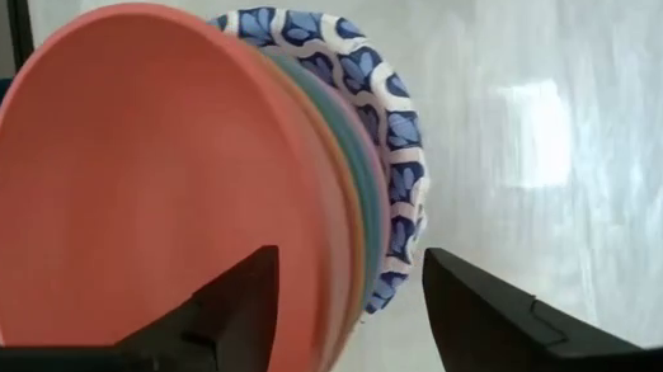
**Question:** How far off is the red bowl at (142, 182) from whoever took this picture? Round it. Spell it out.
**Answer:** eight inches

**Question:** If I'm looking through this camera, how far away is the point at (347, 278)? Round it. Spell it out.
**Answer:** five inches

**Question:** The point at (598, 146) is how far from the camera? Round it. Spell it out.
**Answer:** nine inches

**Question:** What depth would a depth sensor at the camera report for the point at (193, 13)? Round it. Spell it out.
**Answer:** twelve inches

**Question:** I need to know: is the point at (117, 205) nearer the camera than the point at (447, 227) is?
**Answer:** yes

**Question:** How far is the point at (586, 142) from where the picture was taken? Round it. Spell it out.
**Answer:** nine inches

